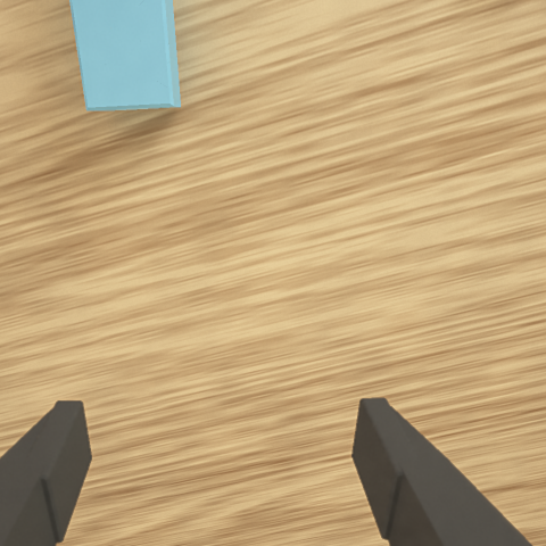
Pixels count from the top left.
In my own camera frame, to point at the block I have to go up.
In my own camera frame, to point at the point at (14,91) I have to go up.
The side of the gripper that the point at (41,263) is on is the left.
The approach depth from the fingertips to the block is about 134 millimeters.
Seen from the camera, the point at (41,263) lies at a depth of 267 millimeters.
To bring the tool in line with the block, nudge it left.
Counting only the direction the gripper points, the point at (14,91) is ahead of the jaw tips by 172 millimeters.
